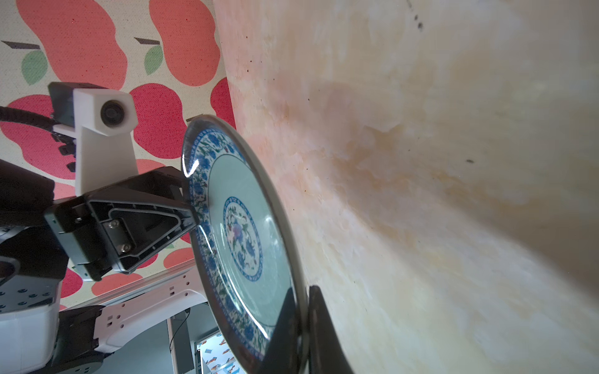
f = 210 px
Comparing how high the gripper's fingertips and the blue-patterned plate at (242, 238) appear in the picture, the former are lower.
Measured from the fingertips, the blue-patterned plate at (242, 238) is 6.1 cm away.
